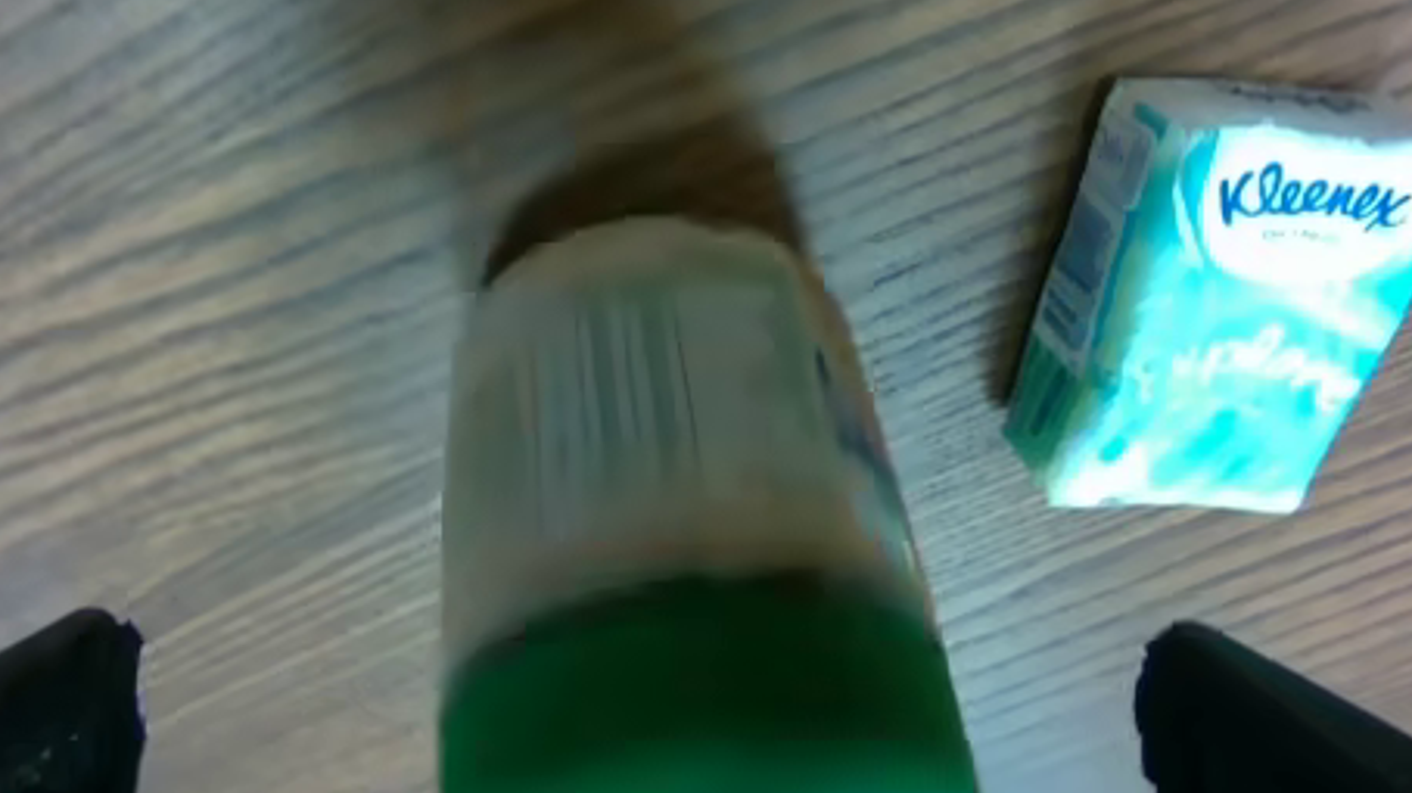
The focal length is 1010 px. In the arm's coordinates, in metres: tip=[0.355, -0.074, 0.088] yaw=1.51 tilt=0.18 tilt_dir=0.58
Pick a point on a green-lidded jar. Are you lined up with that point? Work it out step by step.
Green-lidded jar: at (698, 710)
Spot straight below the gripper: (628, 376)
Error right in the image ~ 0.004 m
Error up in the image ~ -0.010 m
Image right, in the arm's axes = (cos(yaw), sin(yaw)) = (cos(1.51), sin(1.51)) = (0.061, 0.998)
Image up, in the arm's axes = (-sin(yaw), cos(yaw)) = (-0.998, 0.061)
Move = error right * image right + error up * image up = 0.004 * (0.061, 0.998) + (-0.010) * (-0.998, 0.061) = (0.010, 0.003) m
Target = tip + move = (0.355, -0.074) + (0.010, 0.003) = (0.365, -0.071) m
Distance to move = sqrt(0.010**2 + 0.003**2) = 0.010 m
Lined up (within 0.02 m)? 0.010 < 0.02, so yes
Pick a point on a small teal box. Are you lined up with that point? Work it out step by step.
Small teal box: at (1273, 194)
Spot straight below the gripper: (628, 376)
Error right in the image ~ 0.098 m
Error up in the image ~ 0.012 m
Image right, in the arm's axes = (cos(yaw), sin(yaw)) = (cos(1.51), sin(1.51)) = (0.061, 0.998)
Image up, in the arm's axes = (-sin(yaw), cos(yaw)) = (-0.998, 0.061)
Move = error right * image right + error up * image up = 0.098 * (0.061, 0.998) + 0.012 * (-0.998, 0.061) = (-0.006, 0.099) m
Target = tip + move = (0.355, -0.074) + (-0.006, 0.099) = (0.349, 0.025) m
Distance to move = sqrt((-0.006)**2 + 0.099**2) = 0.099 m
Lined up (within 0.02 m)? 0.099 >= 0.02, so no
